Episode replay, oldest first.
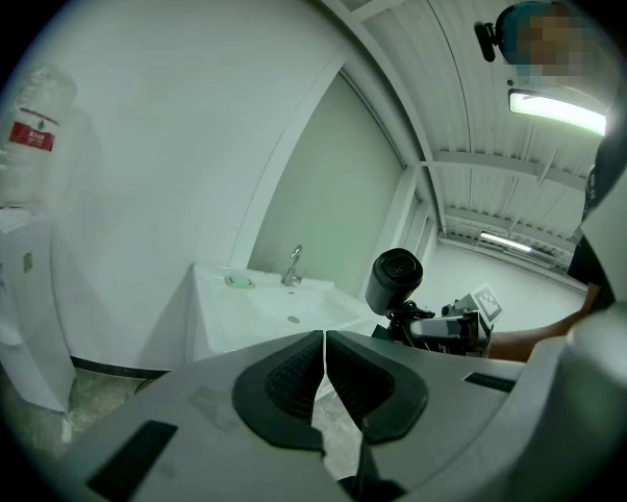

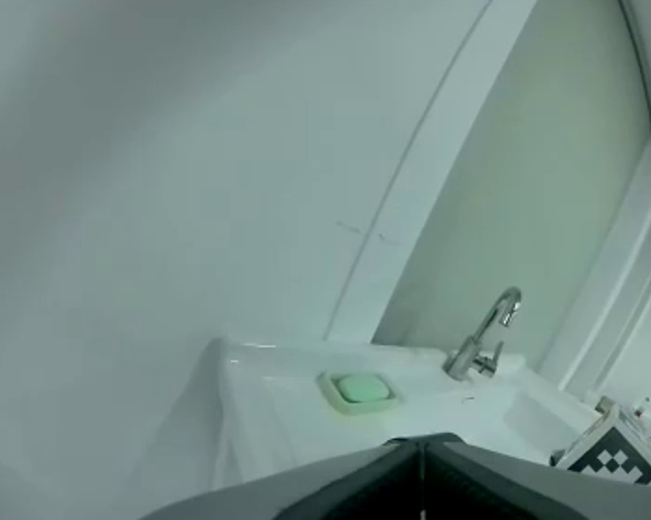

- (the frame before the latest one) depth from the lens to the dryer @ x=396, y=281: 20.2 centimeters
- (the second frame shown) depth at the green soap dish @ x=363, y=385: 41.8 centimeters
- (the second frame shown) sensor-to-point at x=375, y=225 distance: 43.1 centimeters
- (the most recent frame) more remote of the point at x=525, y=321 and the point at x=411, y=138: the point at x=525, y=321
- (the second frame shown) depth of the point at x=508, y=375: 69.7 centimeters
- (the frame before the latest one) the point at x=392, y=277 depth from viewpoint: 20.5 centimeters
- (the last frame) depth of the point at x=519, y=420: 59.6 centimeters
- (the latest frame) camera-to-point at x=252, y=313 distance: 40.9 centimeters
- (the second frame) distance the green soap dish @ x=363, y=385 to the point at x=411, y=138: 39.4 centimeters
